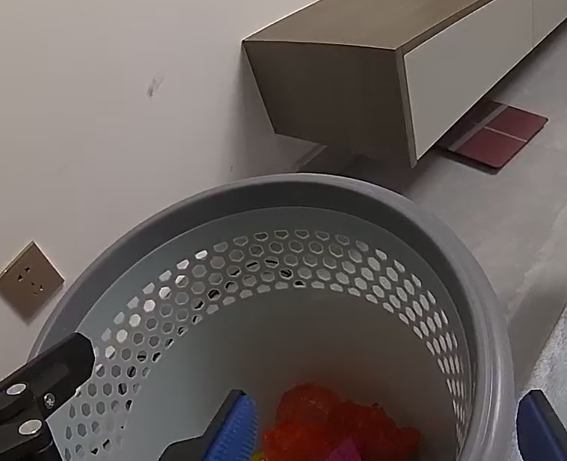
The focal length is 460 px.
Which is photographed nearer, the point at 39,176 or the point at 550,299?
the point at 39,176

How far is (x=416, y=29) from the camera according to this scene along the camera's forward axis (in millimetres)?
611

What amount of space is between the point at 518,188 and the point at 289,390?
700mm

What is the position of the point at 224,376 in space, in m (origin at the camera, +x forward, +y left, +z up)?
(0.358, 0.051, -0.115)

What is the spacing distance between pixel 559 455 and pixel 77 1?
70.9 cm

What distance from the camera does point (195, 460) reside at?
87mm

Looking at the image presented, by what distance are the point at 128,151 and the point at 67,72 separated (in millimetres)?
165

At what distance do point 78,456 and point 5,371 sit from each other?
502 mm

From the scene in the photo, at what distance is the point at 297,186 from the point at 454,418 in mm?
165

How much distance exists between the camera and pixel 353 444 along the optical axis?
0.33 meters

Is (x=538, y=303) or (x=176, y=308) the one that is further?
(x=538, y=303)

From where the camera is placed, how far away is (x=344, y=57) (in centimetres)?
64.0

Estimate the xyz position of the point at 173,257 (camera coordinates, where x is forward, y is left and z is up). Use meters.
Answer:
(0.308, 0.075, -0.017)

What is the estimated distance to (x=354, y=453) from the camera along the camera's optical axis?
12.87 inches

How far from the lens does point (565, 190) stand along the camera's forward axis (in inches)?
31.83

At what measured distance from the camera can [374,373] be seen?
0.34 m

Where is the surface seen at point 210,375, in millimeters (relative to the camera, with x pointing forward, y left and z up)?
(352, 61, -112)

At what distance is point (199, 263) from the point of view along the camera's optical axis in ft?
1.04

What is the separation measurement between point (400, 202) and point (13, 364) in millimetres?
671

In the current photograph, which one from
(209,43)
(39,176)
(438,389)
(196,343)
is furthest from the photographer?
(209,43)

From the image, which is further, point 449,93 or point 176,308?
point 449,93

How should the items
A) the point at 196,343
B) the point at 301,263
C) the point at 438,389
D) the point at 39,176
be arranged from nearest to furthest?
the point at 438,389 → the point at 301,263 → the point at 196,343 → the point at 39,176

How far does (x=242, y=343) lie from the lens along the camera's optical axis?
0.35 metres
